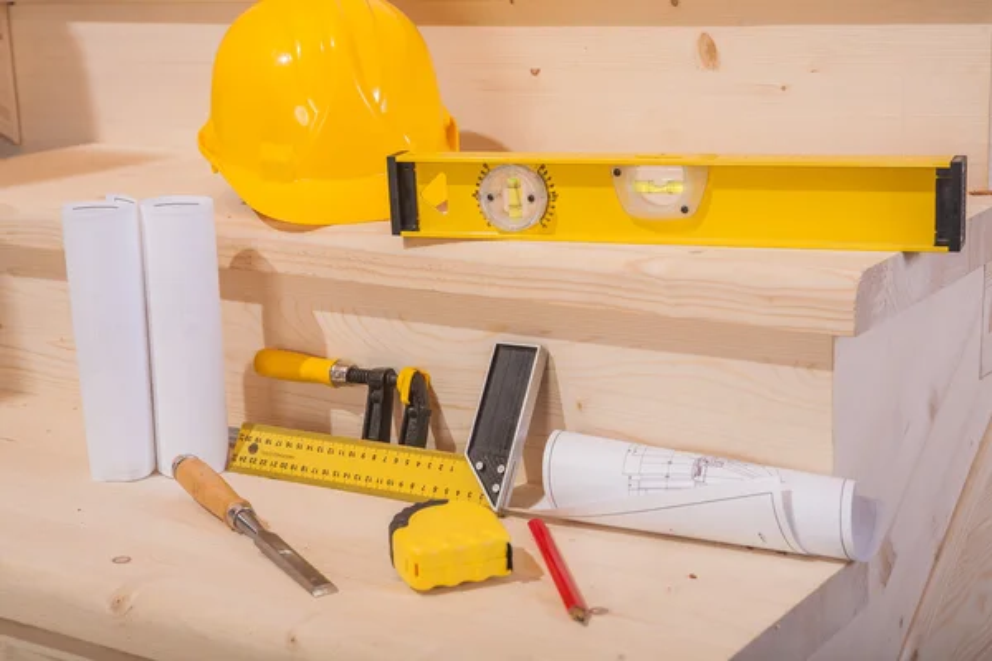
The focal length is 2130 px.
<question>Is the second white paper roll at (184, 329) less than 0.7 m away from where the picture was taken?
1) No
2) Yes</question>
<answer>1)</answer>
<question>Let me know the depth of the wood chisel.
1) 1.3 m
2) 2.7 m</question>
<answer>1)</answer>
<question>Work out how far the point at (357, 68) is from the camera's viewpoint.
1) 1.5 m
2) 2.9 m</question>
<answer>1)</answer>
<question>distance from camera to the rolled blueprint at (703, 498)?
1) 5.0 m
2) 2.6 m
3) 1.3 m
4) 0.7 m</question>
<answer>3)</answer>
<question>Could you estimate how far the point at (615, 486) is from the camera?
1) 0.4 m
2) 1.3 m
3) 0.7 m</question>
<answer>2)</answer>
<question>how far between the yellow tape measure case at (448, 544) and the second white paper roll at (184, 329)
1) 1.3 m
2) 0.6 m
3) 0.3 m
4) 2.7 m</question>
<answer>3)</answer>
